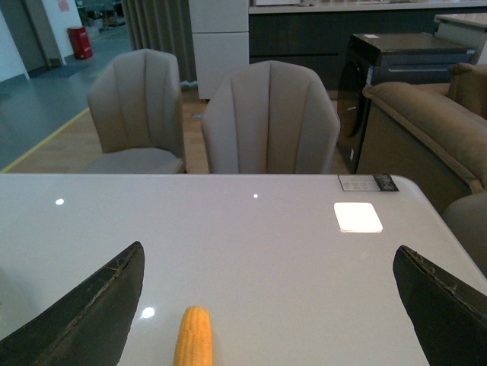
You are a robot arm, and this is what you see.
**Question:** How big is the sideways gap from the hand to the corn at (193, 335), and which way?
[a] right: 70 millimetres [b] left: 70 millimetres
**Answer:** b

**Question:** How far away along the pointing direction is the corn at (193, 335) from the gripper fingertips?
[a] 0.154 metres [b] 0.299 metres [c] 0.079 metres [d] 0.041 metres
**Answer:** a

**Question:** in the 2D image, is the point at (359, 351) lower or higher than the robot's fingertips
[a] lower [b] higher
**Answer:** a

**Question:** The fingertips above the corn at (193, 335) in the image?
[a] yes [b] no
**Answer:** a

